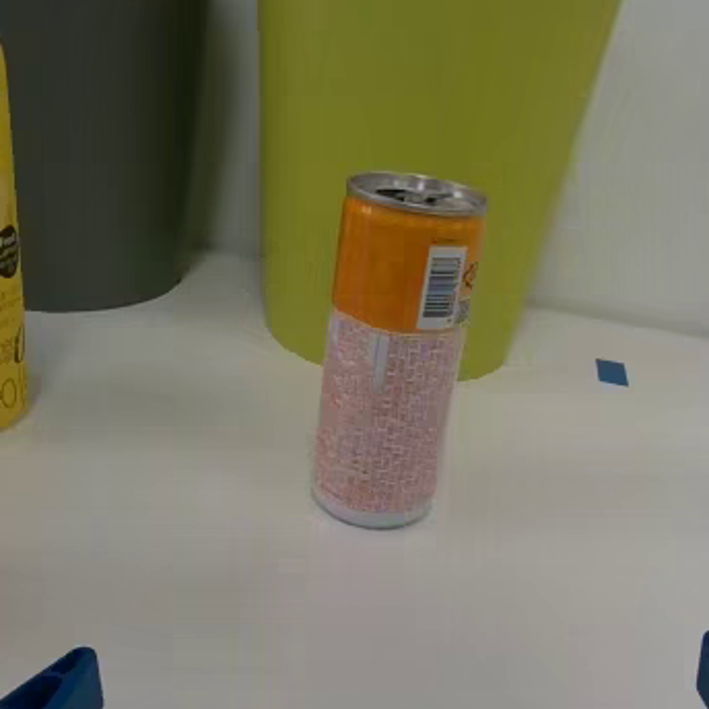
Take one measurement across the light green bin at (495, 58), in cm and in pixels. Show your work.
True size: about 16.7 cm
Edge pixels: (261, 117), (567, 161)
Apparent size = sqrt((567 - 261)^2 + (161 - 117)^2) = 309 px
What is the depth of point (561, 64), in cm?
39.1
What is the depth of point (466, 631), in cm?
28.6
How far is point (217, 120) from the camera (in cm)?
55.9
